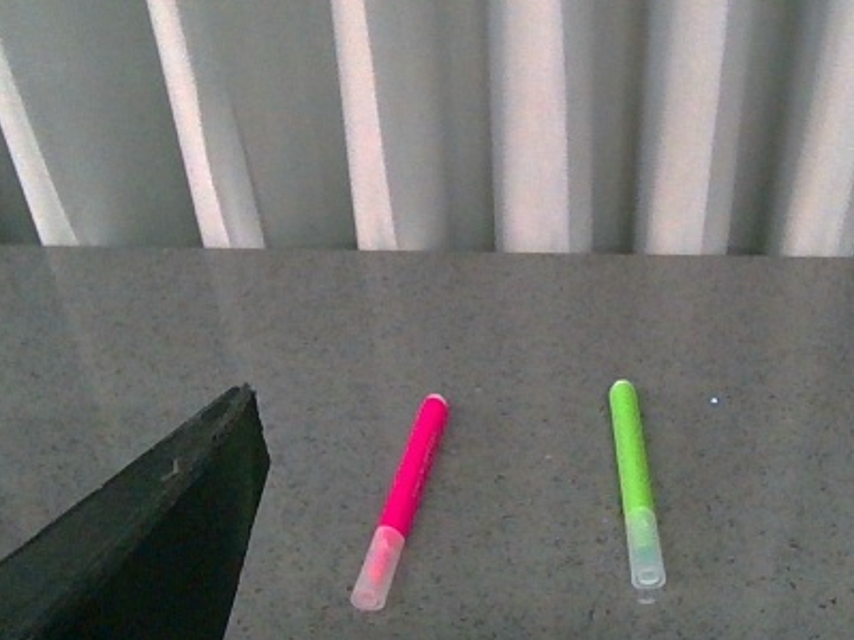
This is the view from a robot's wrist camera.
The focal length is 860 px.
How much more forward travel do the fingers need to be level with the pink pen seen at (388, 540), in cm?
Approx. 20.0 centimetres.
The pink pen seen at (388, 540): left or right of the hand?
Left.
